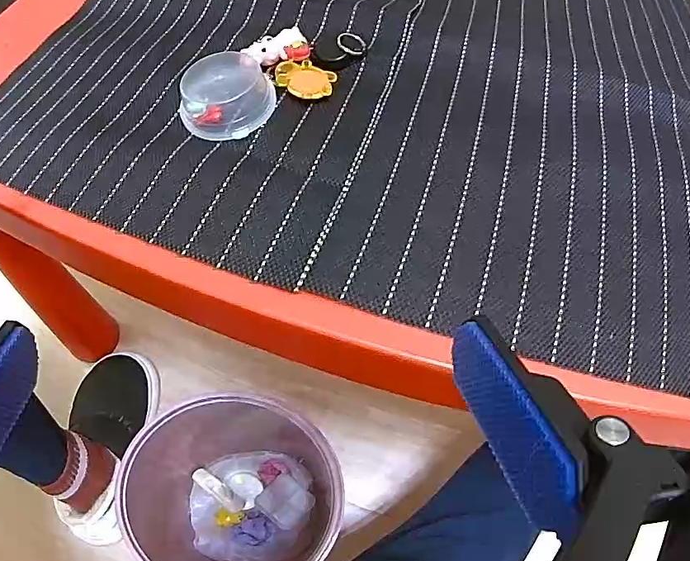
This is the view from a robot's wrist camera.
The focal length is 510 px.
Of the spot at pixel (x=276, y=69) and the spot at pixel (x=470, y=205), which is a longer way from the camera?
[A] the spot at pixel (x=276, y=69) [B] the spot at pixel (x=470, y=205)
[A] the spot at pixel (x=276, y=69)
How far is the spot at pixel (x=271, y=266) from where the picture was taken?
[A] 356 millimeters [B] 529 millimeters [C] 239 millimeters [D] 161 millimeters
[C] 239 millimeters
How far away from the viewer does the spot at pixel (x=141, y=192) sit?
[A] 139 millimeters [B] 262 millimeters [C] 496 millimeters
[B] 262 millimeters
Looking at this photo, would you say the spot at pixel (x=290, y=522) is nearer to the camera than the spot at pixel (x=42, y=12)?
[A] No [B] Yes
[A] No
